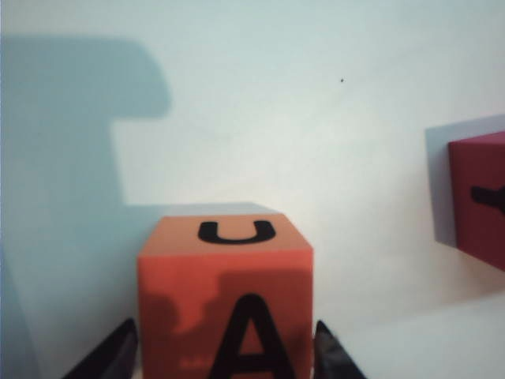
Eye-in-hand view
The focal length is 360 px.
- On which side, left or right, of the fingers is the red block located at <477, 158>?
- Easy: right.
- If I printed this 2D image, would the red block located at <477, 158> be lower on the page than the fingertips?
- No.
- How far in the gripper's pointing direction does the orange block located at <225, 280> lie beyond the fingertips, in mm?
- Looks like 19 millimetres.
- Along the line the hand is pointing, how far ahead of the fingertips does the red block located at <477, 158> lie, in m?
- 0.069 metres.
